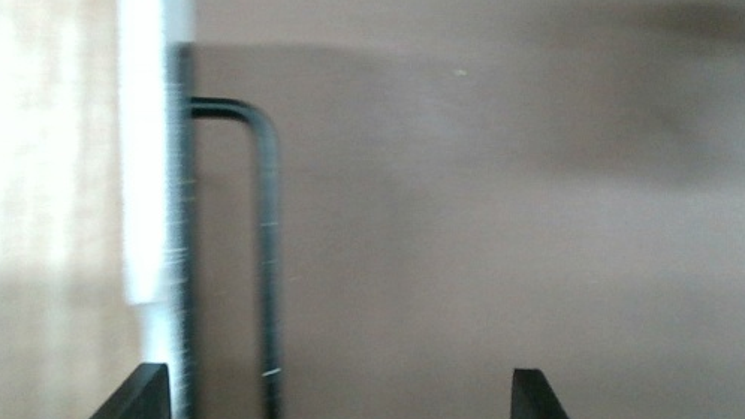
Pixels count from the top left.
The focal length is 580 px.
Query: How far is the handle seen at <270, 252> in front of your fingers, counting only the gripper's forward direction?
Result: roughly 19.6 centimeters
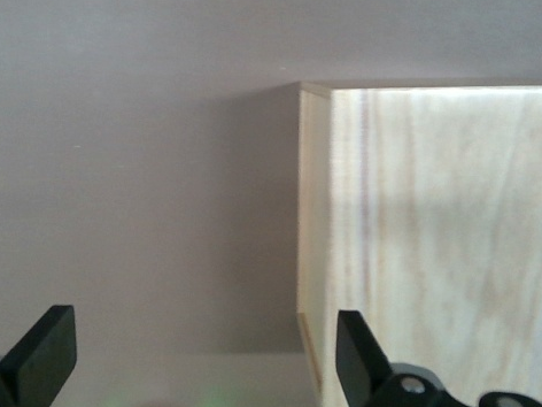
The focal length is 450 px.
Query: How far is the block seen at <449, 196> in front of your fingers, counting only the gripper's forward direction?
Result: roughly 24.7 centimeters
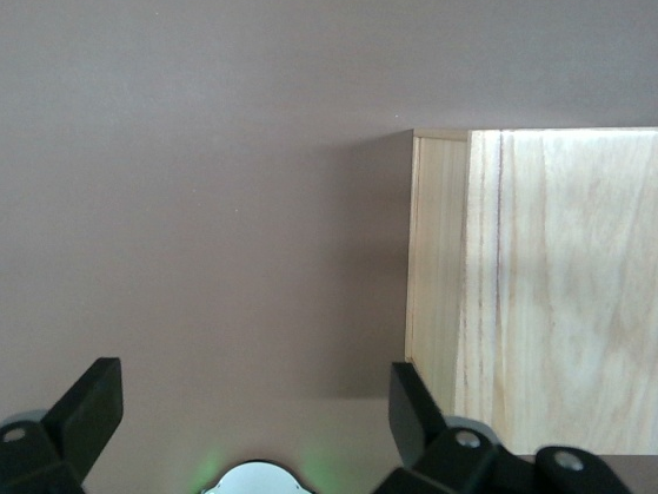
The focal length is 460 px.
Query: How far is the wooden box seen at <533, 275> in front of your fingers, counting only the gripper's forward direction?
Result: roughly 28.4 centimeters
